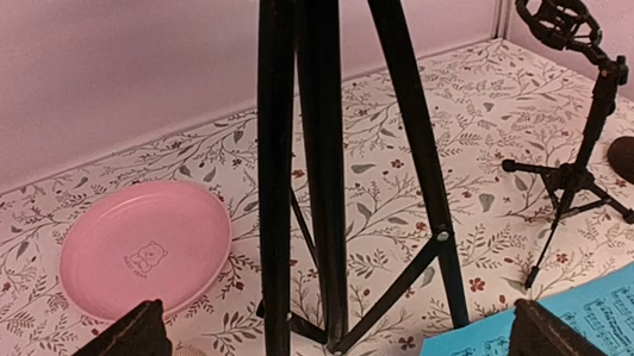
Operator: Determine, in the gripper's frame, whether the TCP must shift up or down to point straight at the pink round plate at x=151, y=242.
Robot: down
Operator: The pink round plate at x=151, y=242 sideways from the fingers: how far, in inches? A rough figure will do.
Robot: left: 8 inches
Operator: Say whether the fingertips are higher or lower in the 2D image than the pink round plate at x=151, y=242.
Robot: lower
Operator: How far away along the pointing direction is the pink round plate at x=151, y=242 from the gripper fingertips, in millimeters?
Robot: 245 millimeters
